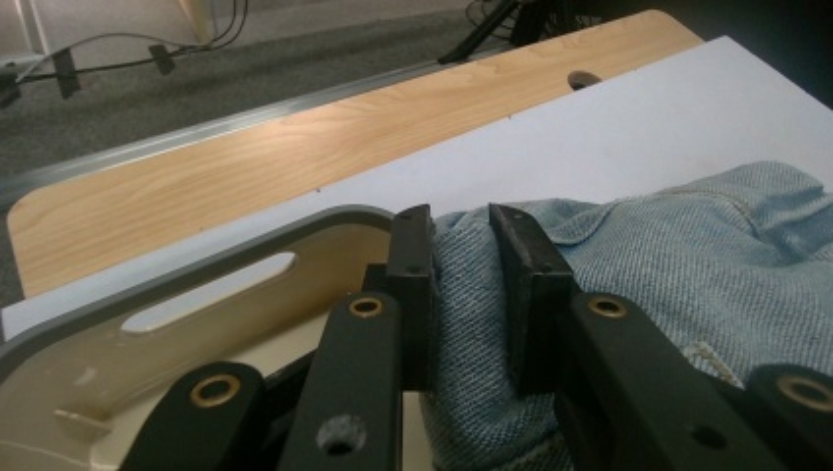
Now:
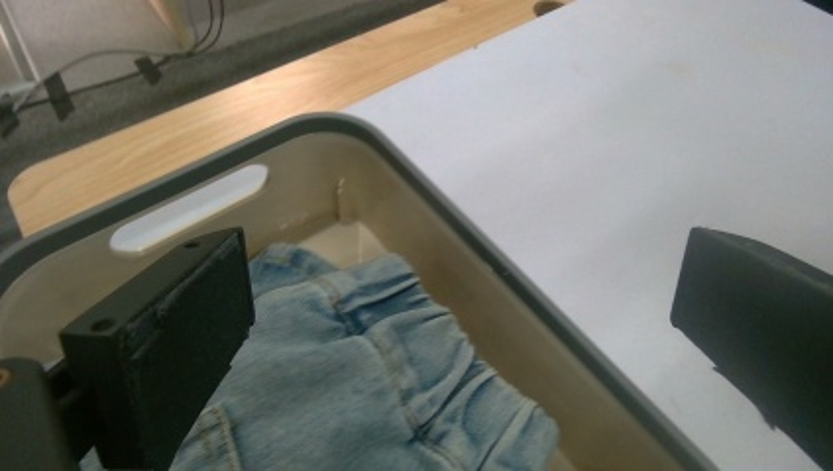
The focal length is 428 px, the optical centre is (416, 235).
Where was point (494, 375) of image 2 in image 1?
out of view
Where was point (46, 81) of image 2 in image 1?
[54, 55]
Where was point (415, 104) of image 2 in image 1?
[444, 173]
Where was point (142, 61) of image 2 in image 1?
[156, 49]
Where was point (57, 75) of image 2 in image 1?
[67, 51]
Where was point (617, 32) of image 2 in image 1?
[650, 118]
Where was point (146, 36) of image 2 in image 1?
[164, 23]
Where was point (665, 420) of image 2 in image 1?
out of view
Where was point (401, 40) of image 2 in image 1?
[434, 95]
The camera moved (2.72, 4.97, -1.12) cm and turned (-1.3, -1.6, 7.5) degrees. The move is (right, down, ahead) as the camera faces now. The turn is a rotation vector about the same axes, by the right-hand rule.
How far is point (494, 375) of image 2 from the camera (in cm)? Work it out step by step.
In image 1: out of view, so can't triangulate
Estimated depth ≈ 19.5 cm
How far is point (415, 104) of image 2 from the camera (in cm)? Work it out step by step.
In image 1: (444, 173)
Lens distortion: small
Without the rotation = (444, 173) rotated by (1.3, 1.6, -7.5) degrees = (447, 159)
Disparity in y = 159 - 104 = 55 px
Pixels from centre = 159 - 235 = -76 px
Depth = (focal length · move down - pixels from centre · move ahead) / disparity = (428 · 4.97 - (-76) · (-1.12)) / 55 = (2127.16 - 85.12) / 55 = 2042.04 / 55 = 37.1 cm
